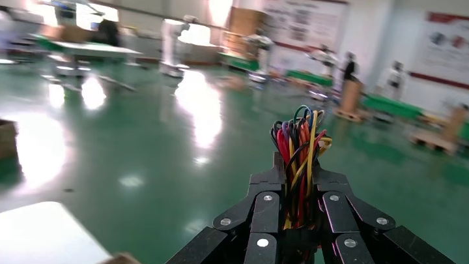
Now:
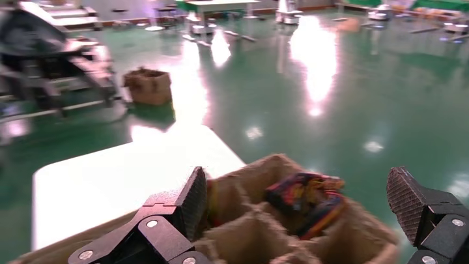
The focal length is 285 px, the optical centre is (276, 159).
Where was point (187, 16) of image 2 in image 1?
[50, 54]
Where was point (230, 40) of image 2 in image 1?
[106, 86]
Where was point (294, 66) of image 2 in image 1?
[178, 120]
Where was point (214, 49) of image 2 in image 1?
[85, 96]
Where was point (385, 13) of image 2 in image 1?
[264, 77]
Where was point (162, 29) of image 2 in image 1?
[13, 63]
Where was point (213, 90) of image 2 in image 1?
[79, 141]
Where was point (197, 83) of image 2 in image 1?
[58, 132]
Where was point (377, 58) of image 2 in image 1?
[258, 116]
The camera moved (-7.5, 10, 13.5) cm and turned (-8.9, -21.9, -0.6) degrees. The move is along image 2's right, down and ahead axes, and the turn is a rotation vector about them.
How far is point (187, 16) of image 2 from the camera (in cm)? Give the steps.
Match in image 1: (50, 54)
Lens distortion: small
Without the rotation = (50, 54) rotated by (8.9, 21.9, 0.6) degrees = (184, 25)
Parallax in y = 25 - 16 = 9 px, too small to triangulate
Depth ≈ 561.6 cm
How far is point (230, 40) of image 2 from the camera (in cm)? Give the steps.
Match in image 1: (106, 86)
Lens distortion: small
Without the rotation = (106, 86) rotated by (8.9, 21.9, 0.6) degrees = (228, 49)
Parallax in y = 49 - 40 = 9 px, too small to triangulate
Depth ≈ 510.8 cm
